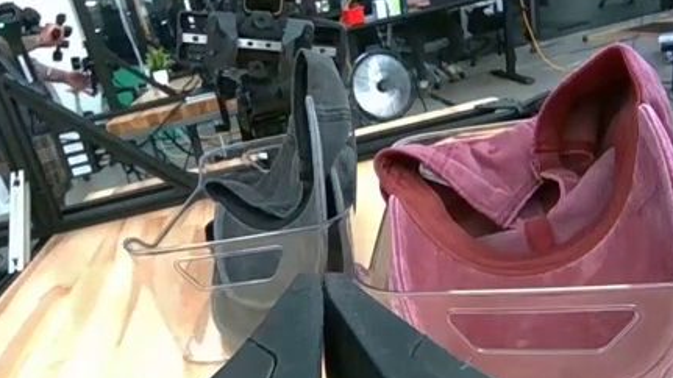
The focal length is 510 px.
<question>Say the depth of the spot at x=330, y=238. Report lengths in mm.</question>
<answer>351 mm.</answer>
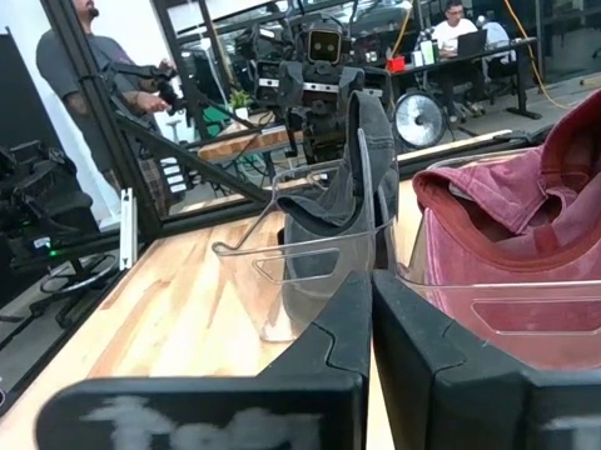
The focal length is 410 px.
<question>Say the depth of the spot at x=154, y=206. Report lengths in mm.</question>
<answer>793 mm.</answer>
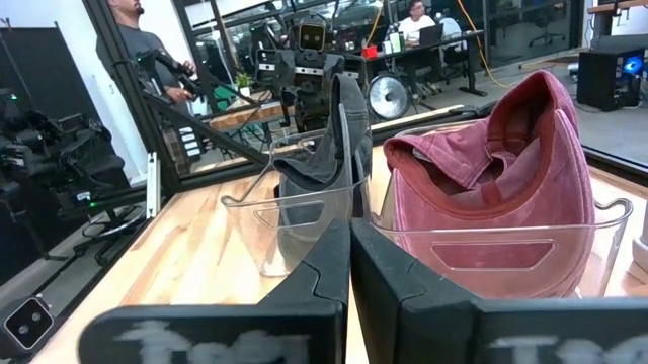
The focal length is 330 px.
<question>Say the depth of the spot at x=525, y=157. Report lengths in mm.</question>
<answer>319 mm.</answer>
